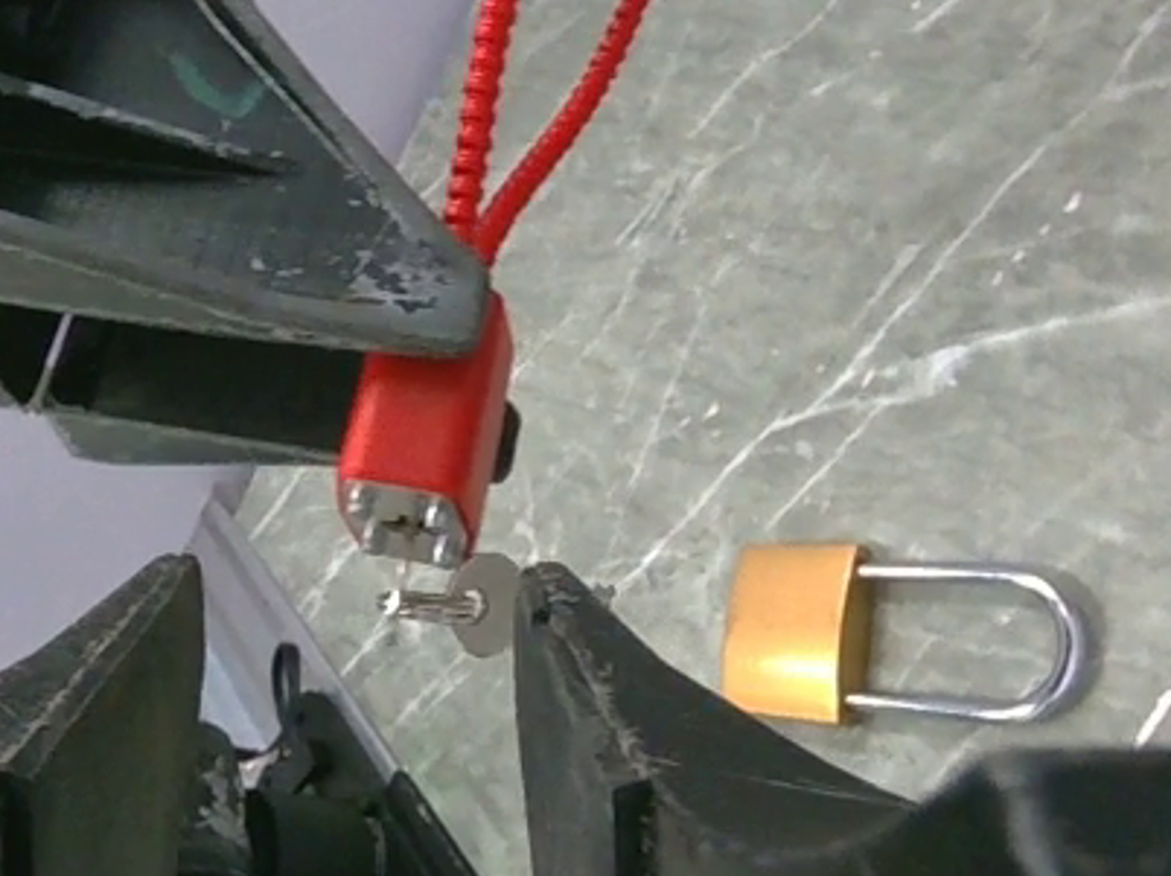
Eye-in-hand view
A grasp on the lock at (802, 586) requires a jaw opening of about 5 cm.
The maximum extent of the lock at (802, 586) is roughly 11 cm.
